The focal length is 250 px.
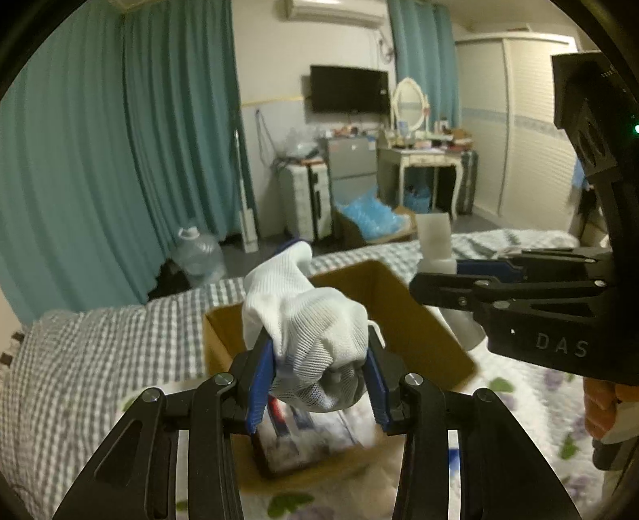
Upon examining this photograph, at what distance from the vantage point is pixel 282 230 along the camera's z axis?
219.0 cm

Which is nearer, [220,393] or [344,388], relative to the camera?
[220,393]

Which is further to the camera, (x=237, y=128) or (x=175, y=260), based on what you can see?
(x=237, y=128)

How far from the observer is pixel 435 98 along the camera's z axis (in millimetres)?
1927

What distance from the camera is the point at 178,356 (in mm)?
309

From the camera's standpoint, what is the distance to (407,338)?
26.8cm

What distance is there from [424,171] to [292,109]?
55.44 inches

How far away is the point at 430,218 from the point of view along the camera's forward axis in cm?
12.9

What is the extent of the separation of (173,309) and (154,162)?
1.78 meters

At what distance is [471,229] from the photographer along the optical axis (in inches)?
79.47

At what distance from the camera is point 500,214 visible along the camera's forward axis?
6.681 ft

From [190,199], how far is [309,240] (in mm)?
1041

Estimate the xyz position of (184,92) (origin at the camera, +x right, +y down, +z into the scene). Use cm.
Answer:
(-103.7, -131.4, 141.1)

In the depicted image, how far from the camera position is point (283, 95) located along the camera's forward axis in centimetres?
165.4

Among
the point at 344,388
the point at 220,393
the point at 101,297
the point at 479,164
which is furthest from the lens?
the point at 479,164

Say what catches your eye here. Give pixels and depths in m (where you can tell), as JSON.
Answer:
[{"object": "open cardboard box", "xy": [423, 320], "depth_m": 0.238}, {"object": "grey checked blanket", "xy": [96, 361]}, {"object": "wall television", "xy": [349, 89], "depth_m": 1.713}, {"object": "dressing table", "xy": [423, 158], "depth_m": 1.827}, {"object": "balled white knit glove", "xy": [306, 320], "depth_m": 0.095}]

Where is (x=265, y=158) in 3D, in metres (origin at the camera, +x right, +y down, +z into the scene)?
(-0.433, -0.816, 1.860)

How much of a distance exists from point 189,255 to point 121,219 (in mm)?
555
